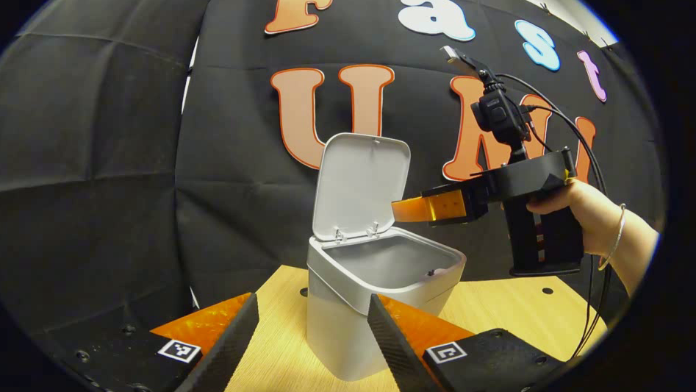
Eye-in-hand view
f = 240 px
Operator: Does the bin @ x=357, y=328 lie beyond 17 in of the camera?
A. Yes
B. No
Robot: B
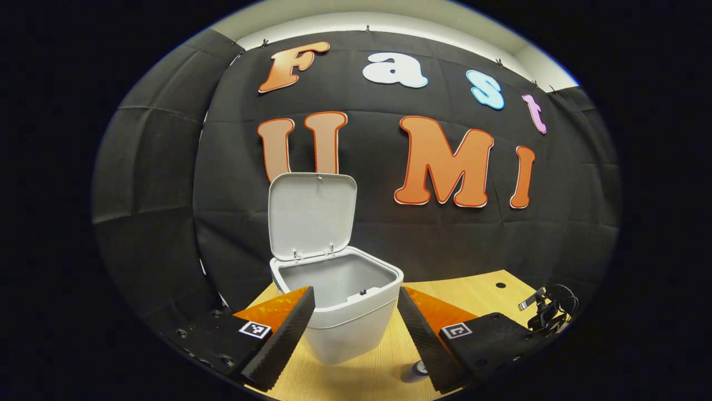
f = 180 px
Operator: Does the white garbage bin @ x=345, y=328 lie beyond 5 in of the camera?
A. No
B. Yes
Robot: B
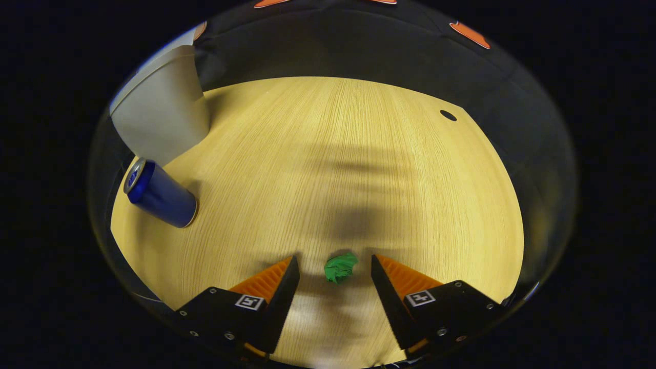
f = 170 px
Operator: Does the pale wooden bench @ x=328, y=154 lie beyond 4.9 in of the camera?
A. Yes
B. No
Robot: A
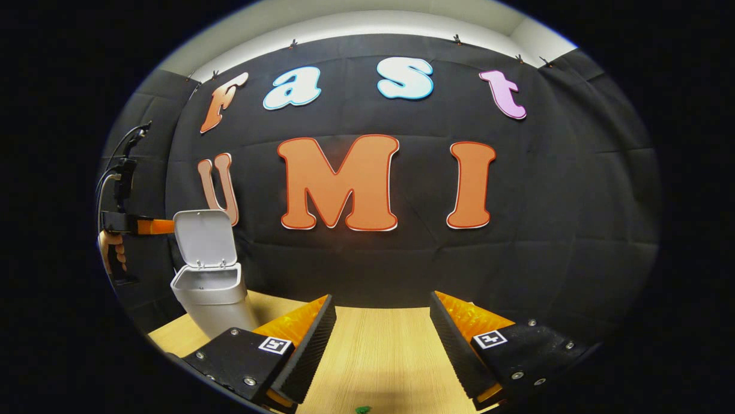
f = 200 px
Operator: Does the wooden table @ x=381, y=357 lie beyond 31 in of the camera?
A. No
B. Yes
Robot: A
